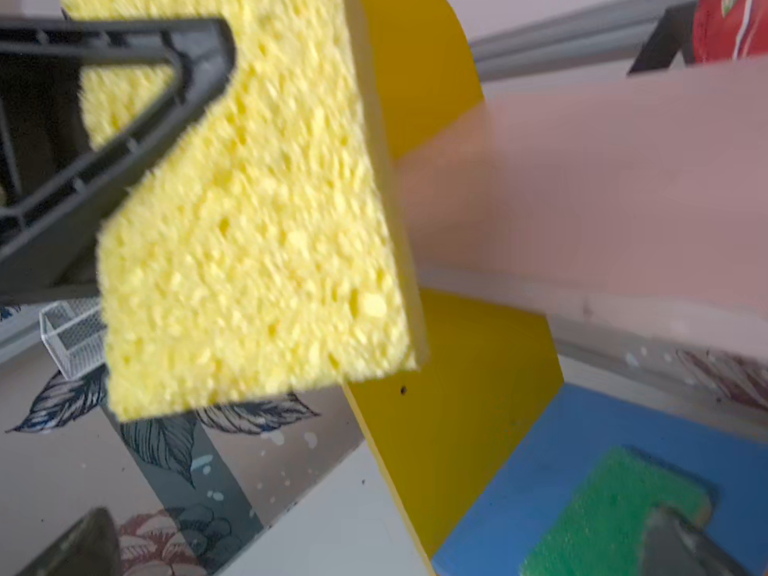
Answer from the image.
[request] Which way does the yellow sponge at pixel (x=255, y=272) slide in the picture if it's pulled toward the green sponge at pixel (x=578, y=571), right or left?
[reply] right
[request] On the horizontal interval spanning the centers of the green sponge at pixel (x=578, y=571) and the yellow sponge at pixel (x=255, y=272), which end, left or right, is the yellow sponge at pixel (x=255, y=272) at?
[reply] left
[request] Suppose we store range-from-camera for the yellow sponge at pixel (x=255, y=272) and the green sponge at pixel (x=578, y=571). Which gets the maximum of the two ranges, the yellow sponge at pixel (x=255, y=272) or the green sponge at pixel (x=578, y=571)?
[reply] the green sponge
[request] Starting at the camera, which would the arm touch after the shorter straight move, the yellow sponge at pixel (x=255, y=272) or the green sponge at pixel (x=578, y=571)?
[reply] the yellow sponge
